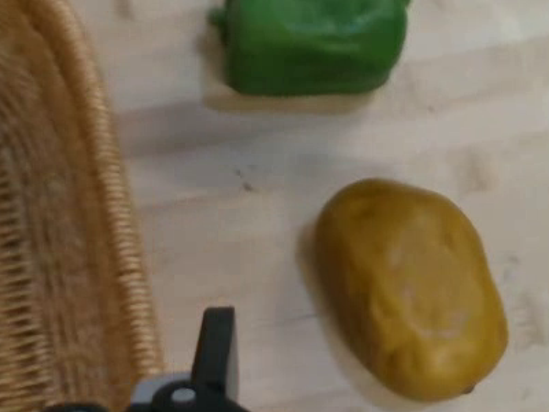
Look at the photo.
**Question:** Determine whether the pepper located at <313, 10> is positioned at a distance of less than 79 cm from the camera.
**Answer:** yes

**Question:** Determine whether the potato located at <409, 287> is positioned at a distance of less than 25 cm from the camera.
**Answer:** no

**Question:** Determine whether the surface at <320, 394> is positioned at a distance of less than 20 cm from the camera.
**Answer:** no

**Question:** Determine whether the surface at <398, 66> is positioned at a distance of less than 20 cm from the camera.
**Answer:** no

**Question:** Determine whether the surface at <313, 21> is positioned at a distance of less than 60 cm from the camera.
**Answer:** yes

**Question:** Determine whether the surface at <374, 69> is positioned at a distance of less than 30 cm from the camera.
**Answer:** no

